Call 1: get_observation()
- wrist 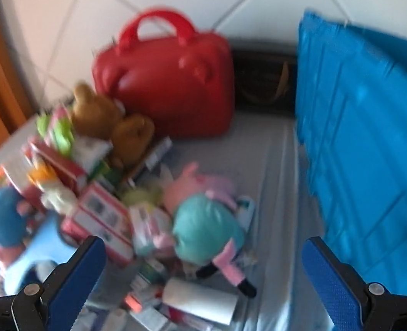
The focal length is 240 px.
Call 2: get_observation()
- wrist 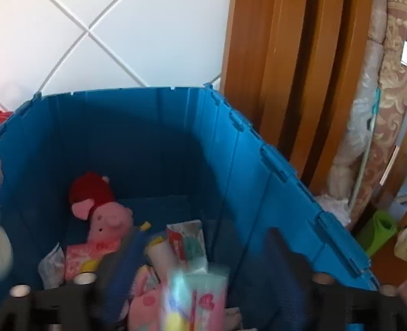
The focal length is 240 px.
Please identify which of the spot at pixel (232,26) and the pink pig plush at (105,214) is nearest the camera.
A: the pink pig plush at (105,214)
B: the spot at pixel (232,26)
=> A
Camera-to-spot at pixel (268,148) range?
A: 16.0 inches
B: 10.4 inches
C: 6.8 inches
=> B
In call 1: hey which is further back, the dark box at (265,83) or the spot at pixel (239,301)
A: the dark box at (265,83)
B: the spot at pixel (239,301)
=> A
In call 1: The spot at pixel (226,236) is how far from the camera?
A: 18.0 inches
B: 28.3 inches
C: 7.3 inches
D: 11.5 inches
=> D
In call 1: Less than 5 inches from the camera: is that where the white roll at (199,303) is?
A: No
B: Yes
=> A
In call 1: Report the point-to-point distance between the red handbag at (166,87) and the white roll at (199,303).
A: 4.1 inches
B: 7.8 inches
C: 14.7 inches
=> C
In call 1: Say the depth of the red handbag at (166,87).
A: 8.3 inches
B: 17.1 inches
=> B
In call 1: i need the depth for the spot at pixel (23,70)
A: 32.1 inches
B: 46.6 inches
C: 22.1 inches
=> A
